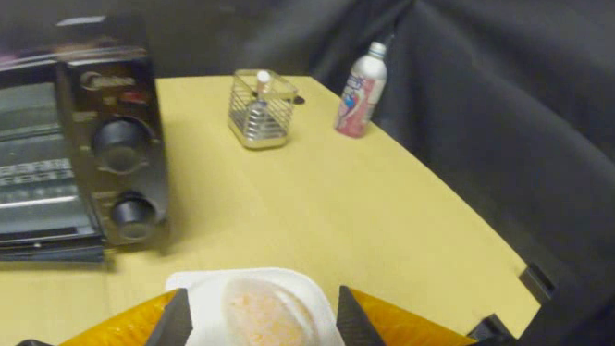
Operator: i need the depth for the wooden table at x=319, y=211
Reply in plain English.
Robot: The depth of the wooden table at x=319, y=211 is 34.7 centimetres.
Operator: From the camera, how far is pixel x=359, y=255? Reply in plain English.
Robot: In this image, the depth of pixel x=359, y=255 is roughly 30.4 centimetres.
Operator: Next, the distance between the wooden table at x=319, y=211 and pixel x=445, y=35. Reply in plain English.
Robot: The Euclidean distance from the wooden table at x=319, y=211 to pixel x=445, y=35 measures 72.1 centimetres.
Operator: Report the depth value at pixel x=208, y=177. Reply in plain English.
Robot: The distance from the camera to pixel x=208, y=177 is 35.2 centimetres.
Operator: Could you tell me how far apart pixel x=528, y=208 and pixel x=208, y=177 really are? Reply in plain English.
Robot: Measured in 3D, the distance from pixel x=528, y=208 to pixel x=208, y=177 is 79.6 centimetres.
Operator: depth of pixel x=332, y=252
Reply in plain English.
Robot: Pixel x=332, y=252 sits 30.1 centimetres from the camera.
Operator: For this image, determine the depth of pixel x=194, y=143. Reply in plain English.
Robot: The distance from the camera to pixel x=194, y=143 is 40.5 centimetres.
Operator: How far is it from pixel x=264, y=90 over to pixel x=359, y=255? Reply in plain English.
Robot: Between pixel x=264, y=90 and pixel x=359, y=255, the distance is 26.0 centimetres.
